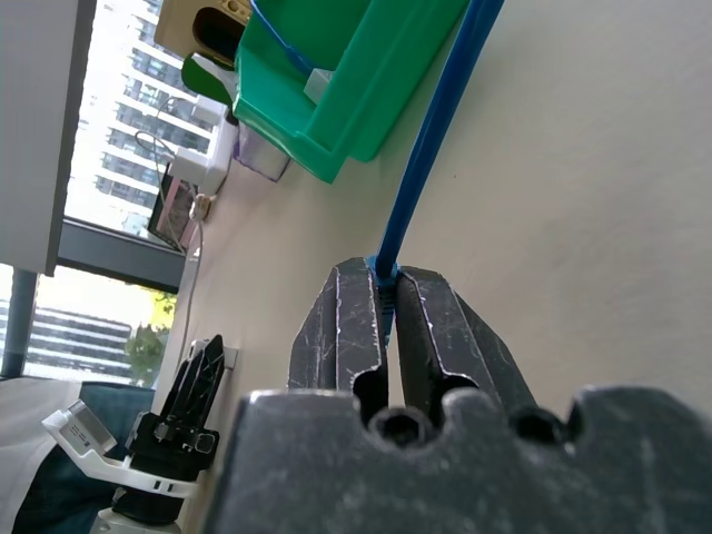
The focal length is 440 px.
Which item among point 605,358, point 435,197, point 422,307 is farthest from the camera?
point 435,197

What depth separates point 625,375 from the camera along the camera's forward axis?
9.4 cm

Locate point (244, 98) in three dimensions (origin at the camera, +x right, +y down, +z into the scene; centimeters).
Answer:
(-5.5, -8.8, 22.8)

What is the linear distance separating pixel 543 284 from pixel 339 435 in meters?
0.094

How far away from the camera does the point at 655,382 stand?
3.49 inches

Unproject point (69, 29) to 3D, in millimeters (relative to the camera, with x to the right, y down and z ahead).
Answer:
(-529, -449, 819)

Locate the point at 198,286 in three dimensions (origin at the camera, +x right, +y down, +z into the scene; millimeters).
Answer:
(-216, 28, 627)

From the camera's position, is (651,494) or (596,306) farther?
(596,306)

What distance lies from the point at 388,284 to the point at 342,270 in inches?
0.63

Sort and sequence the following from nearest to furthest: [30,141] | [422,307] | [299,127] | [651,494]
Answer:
[651,494], [422,307], [299,127], [30,141]

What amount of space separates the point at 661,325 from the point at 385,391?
6.6 centimetres

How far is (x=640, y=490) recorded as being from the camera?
4.0 centimetres

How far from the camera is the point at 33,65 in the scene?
0.850 m

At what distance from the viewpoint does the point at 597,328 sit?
10.3 centimetres

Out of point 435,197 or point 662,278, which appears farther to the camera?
point 435,197

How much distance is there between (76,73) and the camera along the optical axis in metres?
0.903

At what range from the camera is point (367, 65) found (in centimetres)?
20.6

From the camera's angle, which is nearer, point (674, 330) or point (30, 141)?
point (674, 330)

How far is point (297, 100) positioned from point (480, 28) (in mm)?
216

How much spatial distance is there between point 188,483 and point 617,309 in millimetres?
348

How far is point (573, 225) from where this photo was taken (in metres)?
0.119

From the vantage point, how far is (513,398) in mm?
61
